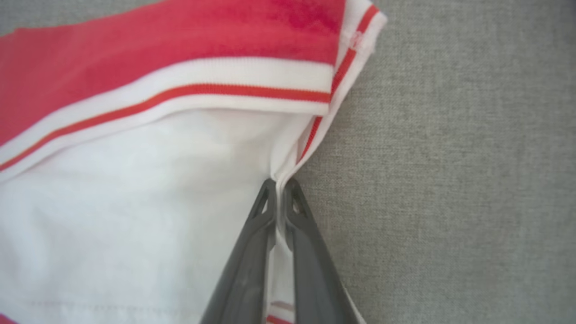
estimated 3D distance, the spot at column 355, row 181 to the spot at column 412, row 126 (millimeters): 32
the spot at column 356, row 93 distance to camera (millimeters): 92
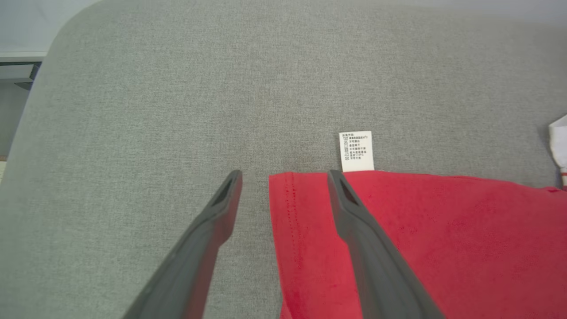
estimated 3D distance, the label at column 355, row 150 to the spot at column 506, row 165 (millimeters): 136
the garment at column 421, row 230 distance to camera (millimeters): 150
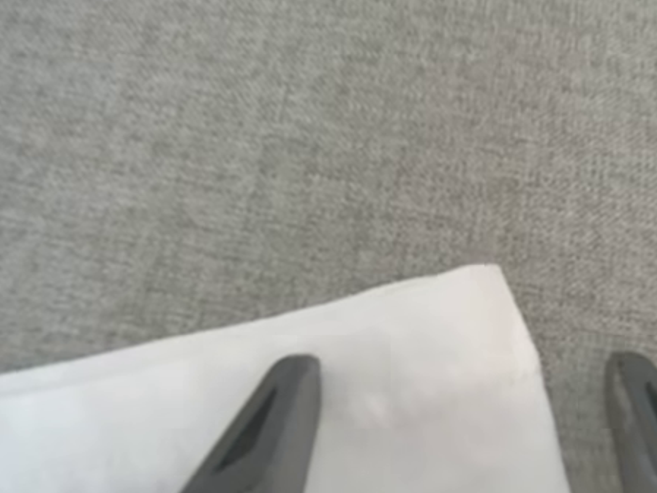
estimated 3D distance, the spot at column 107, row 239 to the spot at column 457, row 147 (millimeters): 53
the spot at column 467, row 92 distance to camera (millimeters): 116
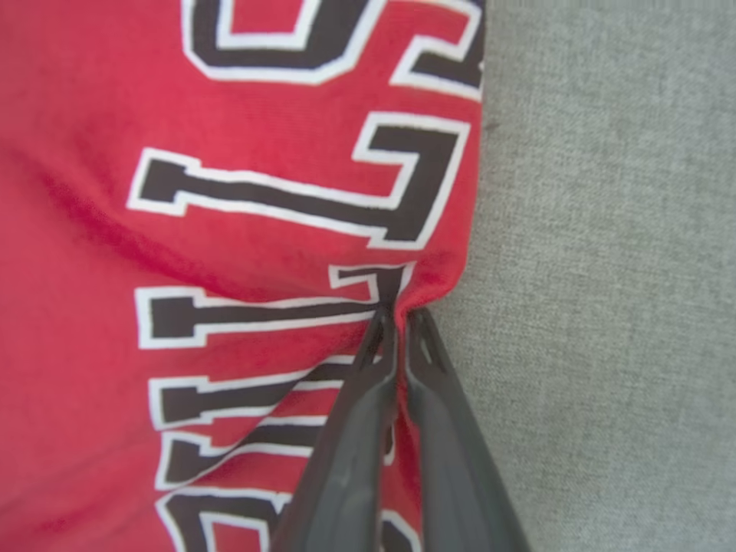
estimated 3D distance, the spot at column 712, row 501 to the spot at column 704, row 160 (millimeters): 93
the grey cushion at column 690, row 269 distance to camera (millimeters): 85
